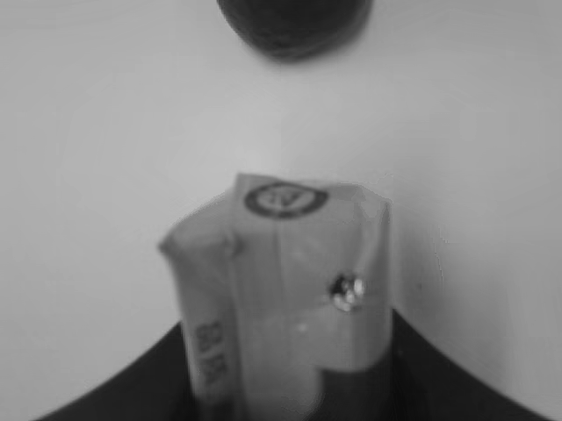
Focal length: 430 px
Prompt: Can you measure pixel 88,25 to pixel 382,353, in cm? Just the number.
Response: 26.5

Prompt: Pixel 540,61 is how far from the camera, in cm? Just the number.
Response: 24.6

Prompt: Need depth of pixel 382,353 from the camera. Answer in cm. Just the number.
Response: 8.4

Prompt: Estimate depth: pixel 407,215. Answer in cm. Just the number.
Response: 24.7

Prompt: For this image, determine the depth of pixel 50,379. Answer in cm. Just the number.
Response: 25.4

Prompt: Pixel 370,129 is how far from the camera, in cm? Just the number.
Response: 25.1

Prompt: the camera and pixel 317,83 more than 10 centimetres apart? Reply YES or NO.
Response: YES

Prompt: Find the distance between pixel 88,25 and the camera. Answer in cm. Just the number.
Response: 26.5

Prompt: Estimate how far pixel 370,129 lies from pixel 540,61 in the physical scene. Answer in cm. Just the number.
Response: 10.2

